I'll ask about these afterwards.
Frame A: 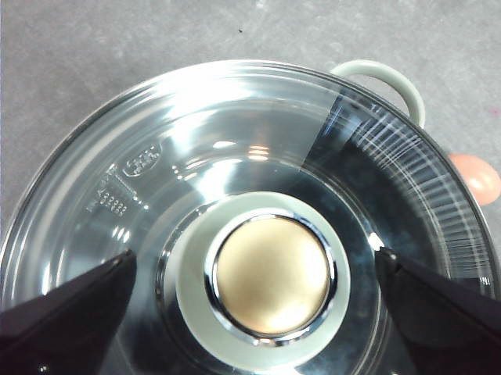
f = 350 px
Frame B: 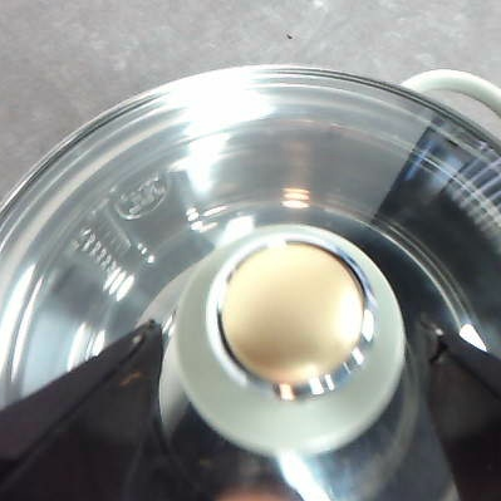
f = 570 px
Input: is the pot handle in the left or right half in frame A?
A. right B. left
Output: A.
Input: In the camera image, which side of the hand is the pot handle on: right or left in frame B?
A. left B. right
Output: B.
